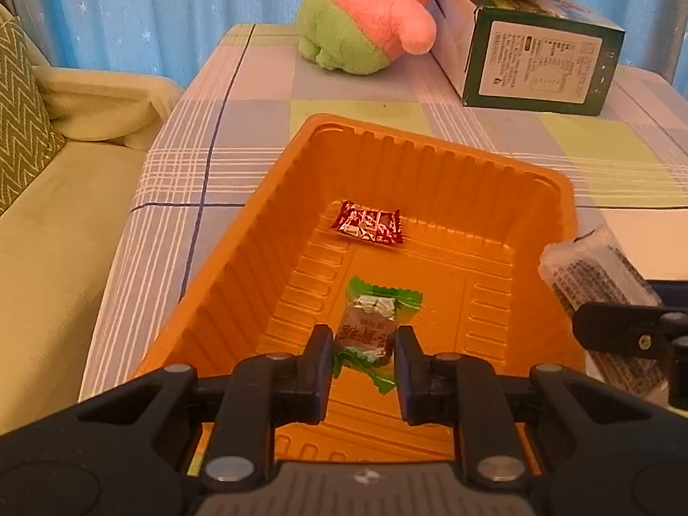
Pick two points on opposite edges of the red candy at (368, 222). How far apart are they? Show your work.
Real span: about 4.9 cm
Opposite edges: (337, 217), (401, 229)
Apparent span = sqrt((401 - 337)^2 + (229 - 217)^2) = 65 px
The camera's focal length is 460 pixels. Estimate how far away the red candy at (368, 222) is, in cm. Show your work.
Distance = focal length * real span / apparent span = 460 * 4.9 / 65 = 34.7 cm
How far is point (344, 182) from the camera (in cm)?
37.9
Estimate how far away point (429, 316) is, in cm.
31.5
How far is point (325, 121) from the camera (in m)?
0.359
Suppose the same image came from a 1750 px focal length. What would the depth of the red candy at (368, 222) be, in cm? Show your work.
Distance = focal length * real span / apparent span = 1750 * 4.9 / 65 = 131.9 cm
